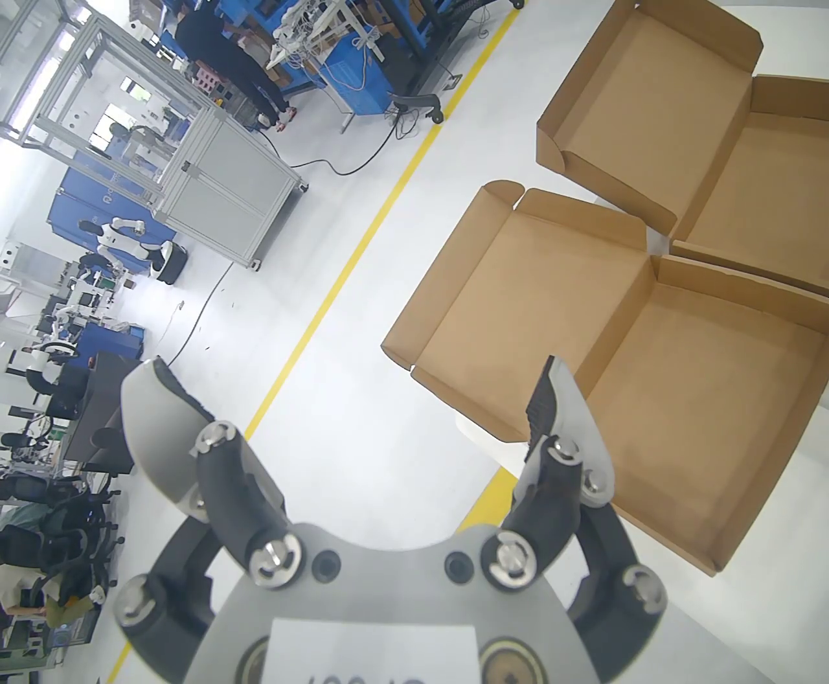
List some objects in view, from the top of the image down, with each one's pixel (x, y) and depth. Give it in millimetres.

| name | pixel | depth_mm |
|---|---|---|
| blue metal cabinet | [356, 74] | 2078 |
| blue metal cabinet | [78, 197] | 3789 |
| white black robot | [167, 260] | 4071 |
| blue metal cabinet | [94, 339] | 3502 |
| open brown cardboard box | [701, 383] | 375 |
| dark grey desk | [100, 403] | 2558 |

